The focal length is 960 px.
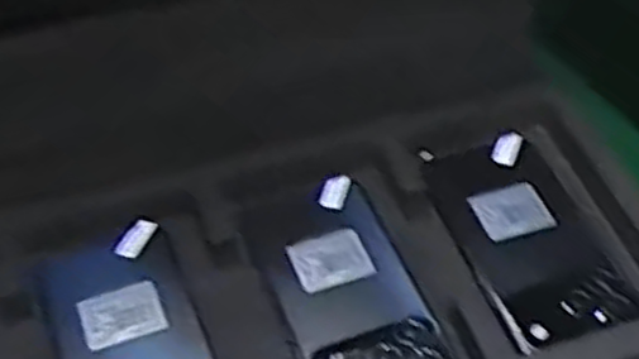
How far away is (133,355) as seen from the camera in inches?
21.06

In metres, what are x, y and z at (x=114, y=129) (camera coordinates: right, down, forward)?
(-0.152, -0.036, 0.745)

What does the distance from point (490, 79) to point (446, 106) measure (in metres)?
0.034

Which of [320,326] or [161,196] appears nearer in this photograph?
[320,326]

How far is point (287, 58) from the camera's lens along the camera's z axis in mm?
801

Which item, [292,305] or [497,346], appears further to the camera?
[292,305]

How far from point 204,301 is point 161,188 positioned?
8.8 centimetres

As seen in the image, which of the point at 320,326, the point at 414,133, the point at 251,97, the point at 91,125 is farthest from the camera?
the point at 251,97

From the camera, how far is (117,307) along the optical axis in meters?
0.560

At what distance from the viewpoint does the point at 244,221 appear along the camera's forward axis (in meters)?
0.622

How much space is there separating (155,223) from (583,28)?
30.5 centimetres

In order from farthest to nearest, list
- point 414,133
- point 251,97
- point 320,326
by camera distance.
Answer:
point 251,97 > point 414,133 > point 320,326

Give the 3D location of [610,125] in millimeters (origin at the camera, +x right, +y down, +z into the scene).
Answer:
(202, -38, 654)

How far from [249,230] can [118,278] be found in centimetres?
8.7

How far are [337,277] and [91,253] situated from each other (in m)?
0.159

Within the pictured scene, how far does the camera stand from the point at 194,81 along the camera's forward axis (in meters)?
0.758

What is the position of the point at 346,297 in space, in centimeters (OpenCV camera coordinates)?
(1.5, 6.8, 54.7)

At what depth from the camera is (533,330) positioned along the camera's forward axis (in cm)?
49.9

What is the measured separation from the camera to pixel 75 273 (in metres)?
0.593

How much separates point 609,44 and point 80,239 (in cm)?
36.5

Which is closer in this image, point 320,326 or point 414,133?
point 320,326

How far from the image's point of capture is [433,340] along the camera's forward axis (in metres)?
0.508

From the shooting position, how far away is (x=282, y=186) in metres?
0.635
